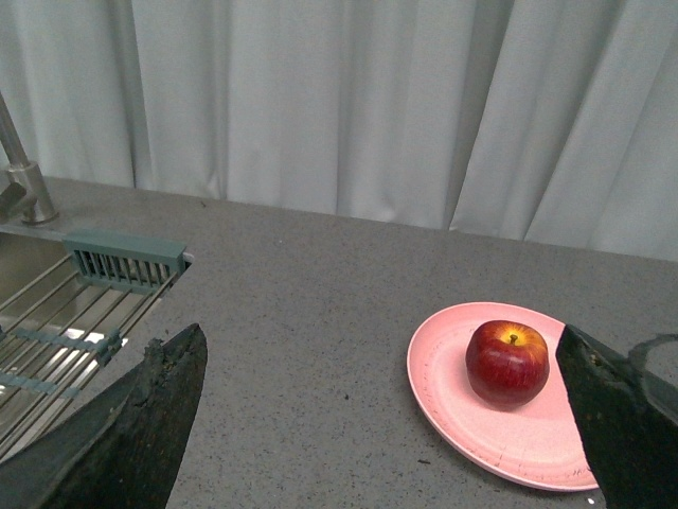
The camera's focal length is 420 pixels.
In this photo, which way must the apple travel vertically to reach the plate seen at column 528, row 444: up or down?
down

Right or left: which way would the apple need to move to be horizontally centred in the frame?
left

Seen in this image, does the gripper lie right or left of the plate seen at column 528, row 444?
left

